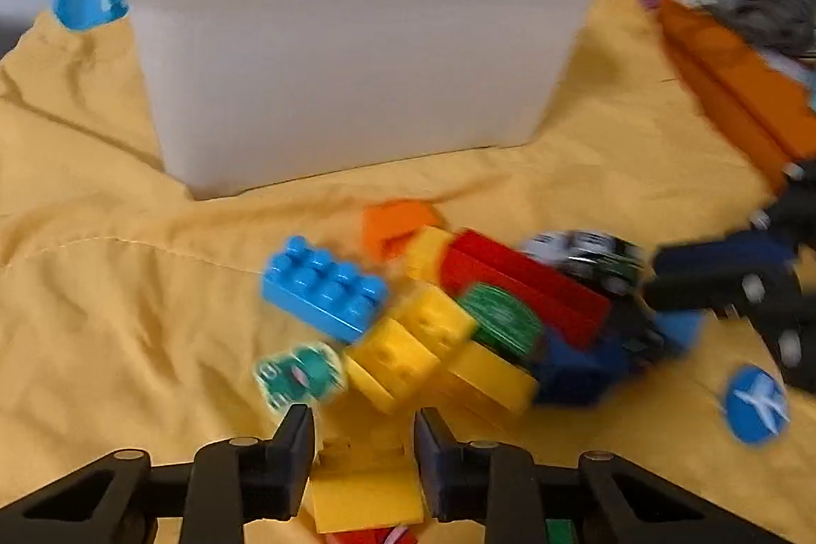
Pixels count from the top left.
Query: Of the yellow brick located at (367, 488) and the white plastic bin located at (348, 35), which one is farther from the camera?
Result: the white plastic bin
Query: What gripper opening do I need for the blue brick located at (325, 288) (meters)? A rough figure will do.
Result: 0.03 m
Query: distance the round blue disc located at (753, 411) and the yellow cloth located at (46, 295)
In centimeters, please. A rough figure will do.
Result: 33 cm
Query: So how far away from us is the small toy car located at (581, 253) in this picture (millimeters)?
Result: 226 mm
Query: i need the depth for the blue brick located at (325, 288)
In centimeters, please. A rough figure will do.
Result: 20 cm
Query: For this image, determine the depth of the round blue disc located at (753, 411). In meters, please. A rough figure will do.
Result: 0.19 m
